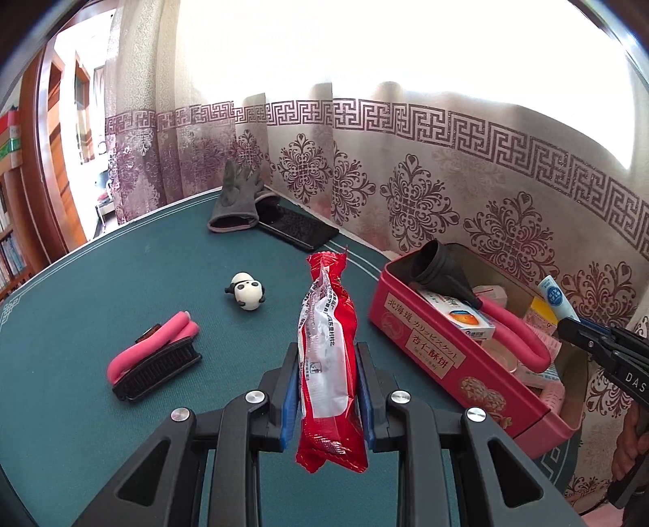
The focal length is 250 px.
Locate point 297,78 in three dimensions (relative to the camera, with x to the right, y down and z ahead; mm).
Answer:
(-56, -375, 333)

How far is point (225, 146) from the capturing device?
526 millimetres

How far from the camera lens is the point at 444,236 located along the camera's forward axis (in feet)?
1.066

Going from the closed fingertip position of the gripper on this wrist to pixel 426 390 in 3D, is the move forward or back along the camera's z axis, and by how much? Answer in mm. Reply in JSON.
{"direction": "forward", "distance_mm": 75}

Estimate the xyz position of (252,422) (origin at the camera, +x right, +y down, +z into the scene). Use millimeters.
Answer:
(-25, 44, 69)

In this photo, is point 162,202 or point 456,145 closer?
point 456,145

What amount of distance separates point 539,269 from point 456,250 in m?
0.126

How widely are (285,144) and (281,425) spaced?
0.476 meters

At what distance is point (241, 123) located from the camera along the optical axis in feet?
1.758

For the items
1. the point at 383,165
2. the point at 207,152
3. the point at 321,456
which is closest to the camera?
the point at 321,456

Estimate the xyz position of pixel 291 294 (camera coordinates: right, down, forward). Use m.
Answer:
(-0.044, 0.011, 0.293)

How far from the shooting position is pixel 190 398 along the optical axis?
18.4 cm

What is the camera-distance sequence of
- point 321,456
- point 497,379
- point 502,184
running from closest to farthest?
point 321,456
point 497,379
point 502,184

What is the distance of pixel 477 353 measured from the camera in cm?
16.1

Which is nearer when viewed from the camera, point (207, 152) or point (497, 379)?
point (497, 379)

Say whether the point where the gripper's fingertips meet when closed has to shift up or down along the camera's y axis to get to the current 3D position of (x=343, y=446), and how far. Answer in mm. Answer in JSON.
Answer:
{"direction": "down", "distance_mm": 25}

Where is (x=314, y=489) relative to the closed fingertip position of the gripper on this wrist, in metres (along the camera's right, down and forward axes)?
(-0.011, 0.116, 0.009)

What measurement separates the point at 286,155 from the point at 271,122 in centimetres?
7.7

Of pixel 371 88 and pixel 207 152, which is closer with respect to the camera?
pixel 371 88

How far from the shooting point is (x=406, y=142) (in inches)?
10.78

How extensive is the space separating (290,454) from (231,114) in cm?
68.4

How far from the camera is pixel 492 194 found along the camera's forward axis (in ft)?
0.792

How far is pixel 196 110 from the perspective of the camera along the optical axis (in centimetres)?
40.3

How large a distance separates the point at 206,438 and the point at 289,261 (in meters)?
0.291

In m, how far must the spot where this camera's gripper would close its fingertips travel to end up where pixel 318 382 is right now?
0.037

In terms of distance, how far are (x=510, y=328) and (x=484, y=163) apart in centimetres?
19.0

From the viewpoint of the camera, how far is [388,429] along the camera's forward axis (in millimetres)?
67
